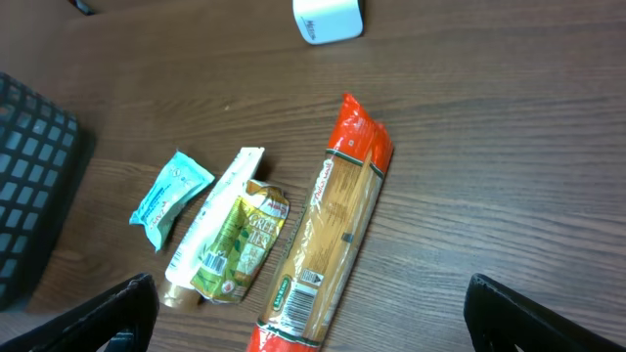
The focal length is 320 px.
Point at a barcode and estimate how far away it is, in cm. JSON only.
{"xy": [300, 299], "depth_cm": 29.2}
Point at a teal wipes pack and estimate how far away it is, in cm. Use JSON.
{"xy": [183, 179], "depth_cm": 43.6}
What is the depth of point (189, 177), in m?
0.436
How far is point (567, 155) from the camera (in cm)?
29.6
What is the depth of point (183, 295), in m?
0.360
